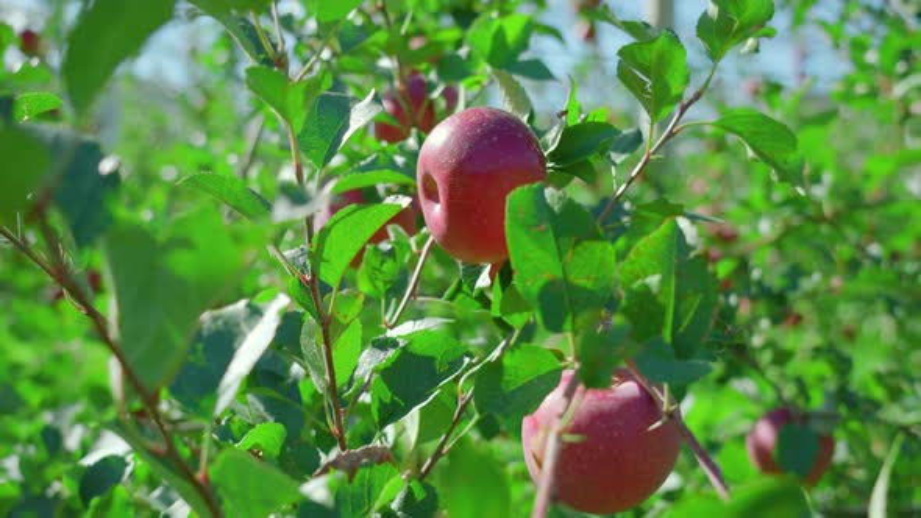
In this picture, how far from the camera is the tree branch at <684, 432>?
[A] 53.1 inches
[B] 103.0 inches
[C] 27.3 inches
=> [C] 27.3 inches
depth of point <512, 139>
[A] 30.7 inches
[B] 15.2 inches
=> [A] 30.7 inches
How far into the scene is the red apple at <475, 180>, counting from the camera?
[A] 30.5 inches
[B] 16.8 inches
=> [A] 30.5 inches
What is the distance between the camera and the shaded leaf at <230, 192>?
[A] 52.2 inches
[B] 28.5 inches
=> [B] 28.5 inches
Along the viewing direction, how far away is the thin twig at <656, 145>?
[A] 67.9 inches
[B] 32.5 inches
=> [B] 32.5 inches
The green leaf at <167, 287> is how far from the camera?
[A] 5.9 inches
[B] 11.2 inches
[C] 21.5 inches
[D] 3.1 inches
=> [C] 21.5 inches
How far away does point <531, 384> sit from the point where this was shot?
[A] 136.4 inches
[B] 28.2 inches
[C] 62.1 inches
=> [B] 28.2 inches
